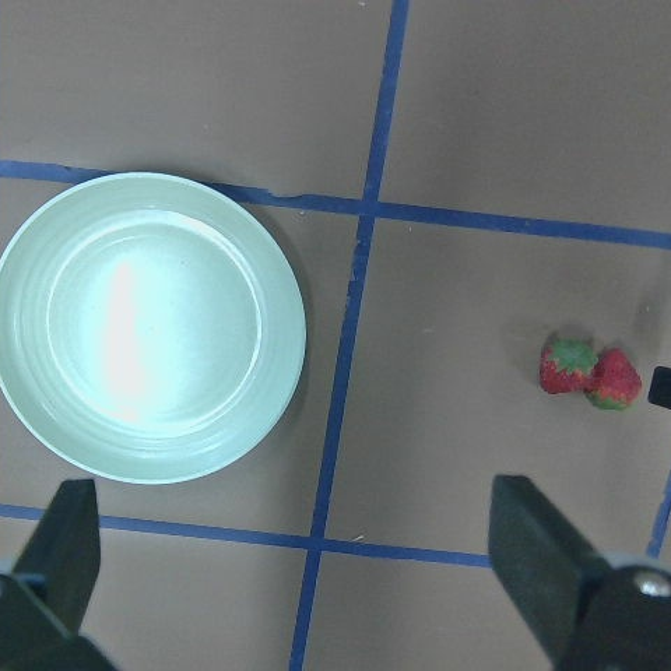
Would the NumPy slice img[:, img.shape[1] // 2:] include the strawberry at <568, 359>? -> Yes
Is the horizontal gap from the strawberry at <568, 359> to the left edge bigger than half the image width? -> Yes
